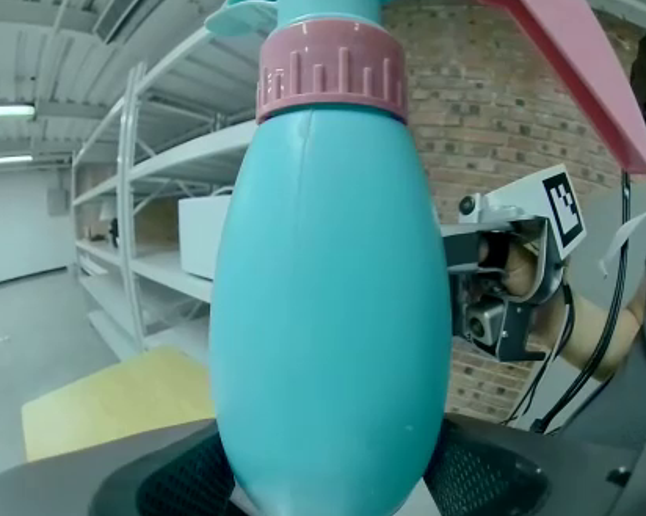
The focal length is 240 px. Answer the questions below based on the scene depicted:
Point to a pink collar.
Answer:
[331, 69]

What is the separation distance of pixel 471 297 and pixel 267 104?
0.668 feet

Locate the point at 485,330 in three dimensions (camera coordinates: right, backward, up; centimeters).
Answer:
(12.8, -15.9, -5.3)

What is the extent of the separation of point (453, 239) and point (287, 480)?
0.15 m

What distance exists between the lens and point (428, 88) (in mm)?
904

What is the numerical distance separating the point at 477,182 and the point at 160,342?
5.382 feet

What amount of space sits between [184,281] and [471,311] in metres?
0.81

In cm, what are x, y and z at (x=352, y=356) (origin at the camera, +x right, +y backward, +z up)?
(0.6, -4.4, -2.0)

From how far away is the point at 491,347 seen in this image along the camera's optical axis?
0.16m

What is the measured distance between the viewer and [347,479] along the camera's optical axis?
0.04 meters

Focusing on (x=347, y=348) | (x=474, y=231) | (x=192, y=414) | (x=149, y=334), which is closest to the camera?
(x=347, y=348)

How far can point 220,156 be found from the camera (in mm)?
667

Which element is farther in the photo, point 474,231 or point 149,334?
point 149,334

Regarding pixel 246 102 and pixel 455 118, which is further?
pixel 246 102

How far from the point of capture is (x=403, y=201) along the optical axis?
0.163 feet

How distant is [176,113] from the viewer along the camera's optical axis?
1.22m

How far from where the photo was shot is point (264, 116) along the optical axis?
0.189 feet

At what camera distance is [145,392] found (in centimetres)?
54.0
